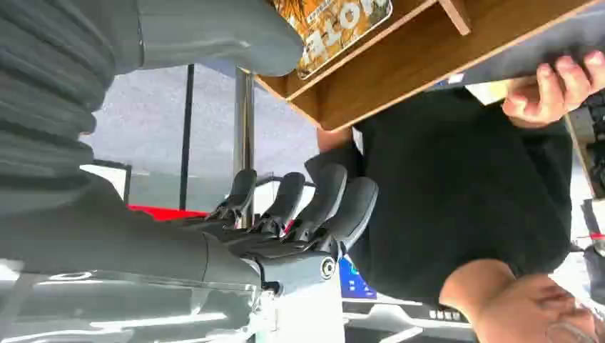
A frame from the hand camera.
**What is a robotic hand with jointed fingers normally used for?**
Grasping and handling objects.

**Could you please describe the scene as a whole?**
The view is tilted and dominated by a dark grey robotic hand with jointed fingers. Beyond it, a person in a black short-sleeved top is beside a brown wooden structure that has an orange printed item on it. The surroundings are brightly lit, with pale grey surfaces in the background.

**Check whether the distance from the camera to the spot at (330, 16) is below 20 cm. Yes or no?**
yes

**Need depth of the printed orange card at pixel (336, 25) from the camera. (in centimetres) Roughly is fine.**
approx. 13 cm

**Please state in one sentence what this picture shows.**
A dark robotic hand is seen close to the camera, with a person in a black top and a brown wooden structure behind it.

